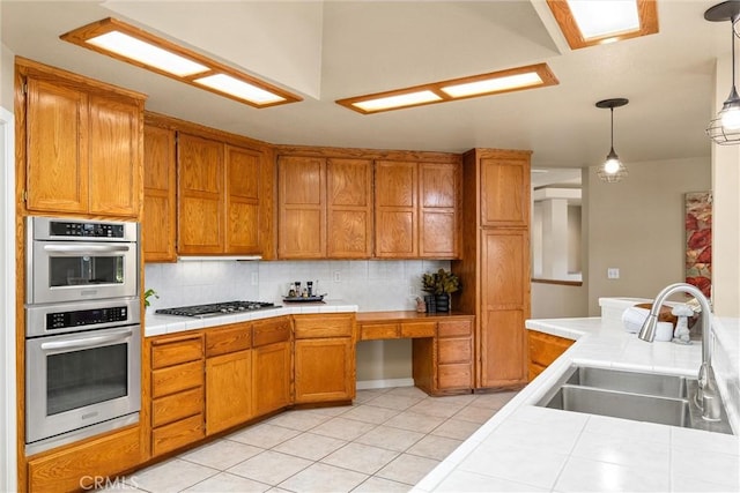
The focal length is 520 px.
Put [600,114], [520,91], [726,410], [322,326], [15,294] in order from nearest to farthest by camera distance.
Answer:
[726,410], [15,294], [520,91], [600,114], [322,326]

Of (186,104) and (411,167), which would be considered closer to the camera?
(186,104)

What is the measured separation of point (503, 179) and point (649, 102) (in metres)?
1.77

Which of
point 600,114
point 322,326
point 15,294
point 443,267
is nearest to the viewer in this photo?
point 15,294

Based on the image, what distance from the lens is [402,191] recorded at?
5.21 m

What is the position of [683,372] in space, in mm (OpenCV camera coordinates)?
(1255, 504, 2098)

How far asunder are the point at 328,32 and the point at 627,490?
2.64 meters

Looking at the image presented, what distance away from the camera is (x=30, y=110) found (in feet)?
8.71

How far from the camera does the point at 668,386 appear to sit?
6.90 feet

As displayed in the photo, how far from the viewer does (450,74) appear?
9.64ft

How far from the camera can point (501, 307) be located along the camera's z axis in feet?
16.8

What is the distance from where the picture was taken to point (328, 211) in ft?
16.4

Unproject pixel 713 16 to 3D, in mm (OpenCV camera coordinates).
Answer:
(1419, -949, 2164)

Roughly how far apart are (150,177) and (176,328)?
1.09 metres

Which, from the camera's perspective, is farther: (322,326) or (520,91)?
(322,326)

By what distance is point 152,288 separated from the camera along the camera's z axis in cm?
410

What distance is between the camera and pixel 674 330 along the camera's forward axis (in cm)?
286

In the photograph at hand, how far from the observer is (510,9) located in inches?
99.7

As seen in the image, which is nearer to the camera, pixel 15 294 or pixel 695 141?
pixel 15 294

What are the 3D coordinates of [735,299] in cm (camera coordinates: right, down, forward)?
(184, 27, 263)

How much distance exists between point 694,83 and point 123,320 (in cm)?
363

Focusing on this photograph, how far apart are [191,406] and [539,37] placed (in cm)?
313

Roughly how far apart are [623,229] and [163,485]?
531 centimetres
